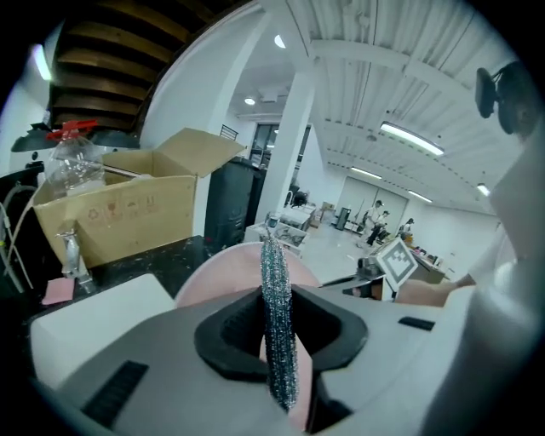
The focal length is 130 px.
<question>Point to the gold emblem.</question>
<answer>No gold emblem in view, so I can't say.</answer>
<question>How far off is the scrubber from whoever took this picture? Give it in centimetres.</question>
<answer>approx. 6cm</answer>
